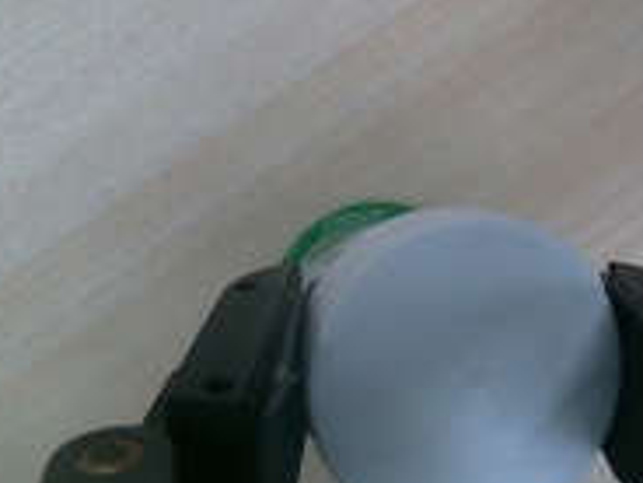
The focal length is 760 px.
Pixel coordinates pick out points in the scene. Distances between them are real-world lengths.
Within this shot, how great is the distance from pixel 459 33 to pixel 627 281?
67 mm

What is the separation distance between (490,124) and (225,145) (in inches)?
1.96

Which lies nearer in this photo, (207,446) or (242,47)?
(207,446)

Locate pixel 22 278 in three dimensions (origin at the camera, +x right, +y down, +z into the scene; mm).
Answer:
(-50, 6, 132)

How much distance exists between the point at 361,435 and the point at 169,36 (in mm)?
86

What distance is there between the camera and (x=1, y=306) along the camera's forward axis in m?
0.132

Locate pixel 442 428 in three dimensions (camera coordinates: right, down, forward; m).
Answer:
(0.012, 0.018, 0.074)

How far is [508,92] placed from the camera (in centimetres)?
14.3

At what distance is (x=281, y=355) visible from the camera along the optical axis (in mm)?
84

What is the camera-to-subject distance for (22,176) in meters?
0.131

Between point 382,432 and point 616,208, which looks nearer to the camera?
point 382,432

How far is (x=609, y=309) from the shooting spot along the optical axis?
0.081m

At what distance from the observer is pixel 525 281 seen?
7.5 centimetres

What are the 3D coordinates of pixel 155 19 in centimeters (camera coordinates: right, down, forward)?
(-2.8, -3.7, 13.2)

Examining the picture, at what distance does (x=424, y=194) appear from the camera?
143 millimetres

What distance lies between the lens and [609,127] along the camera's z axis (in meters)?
0.147

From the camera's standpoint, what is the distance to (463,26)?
0.141 m

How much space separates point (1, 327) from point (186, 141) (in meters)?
0.044

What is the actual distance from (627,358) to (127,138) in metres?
0.089

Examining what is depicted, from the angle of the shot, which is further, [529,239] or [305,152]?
[305,152]
